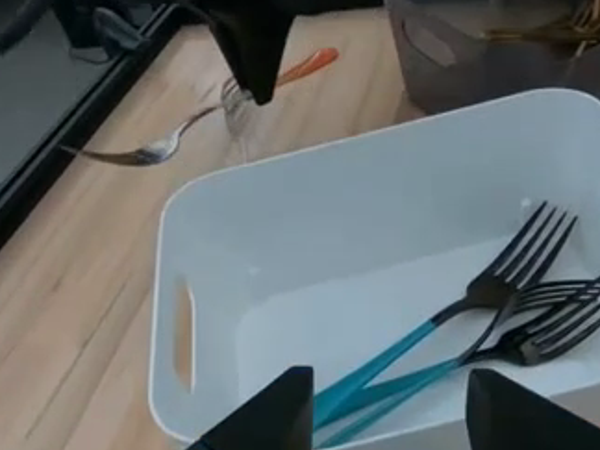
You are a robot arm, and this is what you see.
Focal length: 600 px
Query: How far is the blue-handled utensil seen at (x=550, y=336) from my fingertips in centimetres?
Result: ~17.7 cm
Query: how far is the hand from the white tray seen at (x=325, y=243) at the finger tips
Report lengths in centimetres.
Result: ~20.1 cm
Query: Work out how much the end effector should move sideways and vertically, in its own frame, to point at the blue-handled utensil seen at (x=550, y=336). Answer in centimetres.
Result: right by 8.0 cm; down by 5.2 cm
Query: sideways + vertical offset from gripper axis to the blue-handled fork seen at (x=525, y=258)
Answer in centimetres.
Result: right by 7.8 cm; down by 2.8 cm
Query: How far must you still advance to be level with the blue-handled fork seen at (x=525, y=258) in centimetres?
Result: ~19.0 cm
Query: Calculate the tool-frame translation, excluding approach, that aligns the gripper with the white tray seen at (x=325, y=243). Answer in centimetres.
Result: left by 2.2 cm; down by 2.3 cm
